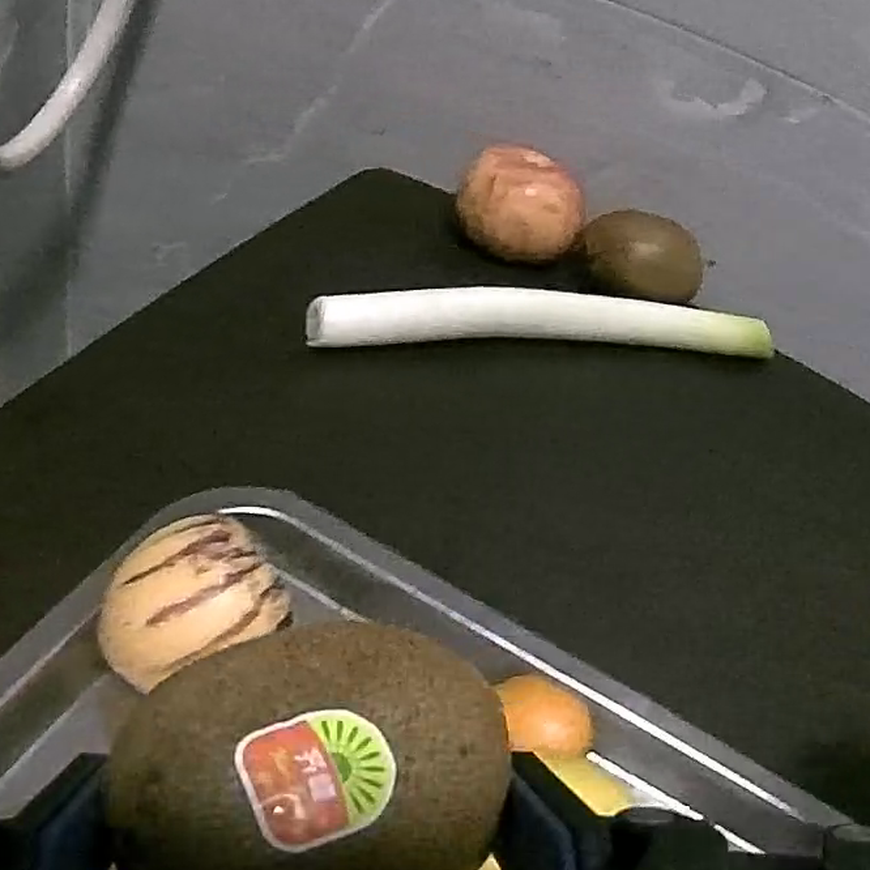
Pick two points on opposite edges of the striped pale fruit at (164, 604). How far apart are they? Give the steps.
True size ≈ 5.3 cm
Opposite edges: (96, 638), (266, 555)
Size in the image = sqrt((266 - 96)^2 + (638 - 555)^2) = 189 px
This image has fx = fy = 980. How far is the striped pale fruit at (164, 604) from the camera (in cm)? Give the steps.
Distance from the camera = focal length * true size / size in the image = 980 * 5.3 / 189 = 27.5 cm
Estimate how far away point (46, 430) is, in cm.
36.0
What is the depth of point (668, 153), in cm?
46.1
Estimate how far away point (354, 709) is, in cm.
13.6
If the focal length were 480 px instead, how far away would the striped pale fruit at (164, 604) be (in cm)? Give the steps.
Distance from the camera = focal length * true size / size in the image = 480 * 5.3 / 189 = 13.5 cm
